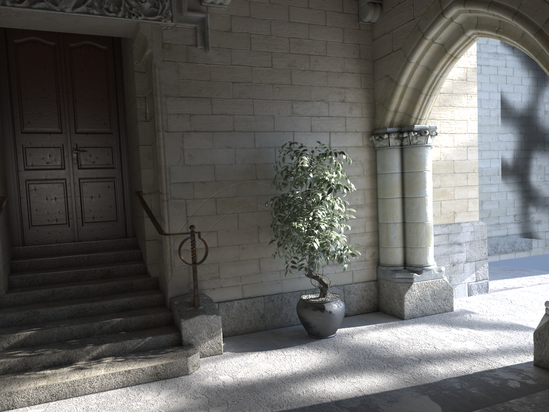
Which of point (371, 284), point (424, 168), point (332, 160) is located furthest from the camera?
point (371, 284)

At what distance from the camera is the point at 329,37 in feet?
14.0

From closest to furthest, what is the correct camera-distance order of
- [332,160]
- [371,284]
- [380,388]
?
[380,388] < [332,160] < [371,284]

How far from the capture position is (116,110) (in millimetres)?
4703

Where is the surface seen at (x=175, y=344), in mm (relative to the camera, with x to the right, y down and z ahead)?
(-723, 851, 3471)

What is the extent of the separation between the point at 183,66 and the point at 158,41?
25 centimetres

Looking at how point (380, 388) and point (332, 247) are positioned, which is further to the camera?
point (332, 247)

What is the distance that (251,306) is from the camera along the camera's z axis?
4078 millimetres

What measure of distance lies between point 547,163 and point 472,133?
0.82m

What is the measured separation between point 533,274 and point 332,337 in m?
3.62

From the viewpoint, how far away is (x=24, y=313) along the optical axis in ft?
11.5

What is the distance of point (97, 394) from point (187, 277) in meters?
1.18

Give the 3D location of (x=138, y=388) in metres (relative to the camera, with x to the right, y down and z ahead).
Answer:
(-0.87, 1.01, 3.01)

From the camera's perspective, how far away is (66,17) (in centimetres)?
347

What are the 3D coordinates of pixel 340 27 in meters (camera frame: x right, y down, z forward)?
(0.60, -1.82, 4.31)

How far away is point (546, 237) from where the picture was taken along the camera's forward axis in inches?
197

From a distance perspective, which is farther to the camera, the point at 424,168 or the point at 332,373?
the point at 424,168

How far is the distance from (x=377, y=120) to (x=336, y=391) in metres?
2.64

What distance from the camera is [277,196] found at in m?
4.15

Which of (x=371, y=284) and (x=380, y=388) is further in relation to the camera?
(x=371, y=284)

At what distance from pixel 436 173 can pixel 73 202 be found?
142 inches

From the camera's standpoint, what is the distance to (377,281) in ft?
15.1

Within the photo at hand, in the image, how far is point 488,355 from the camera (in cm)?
329
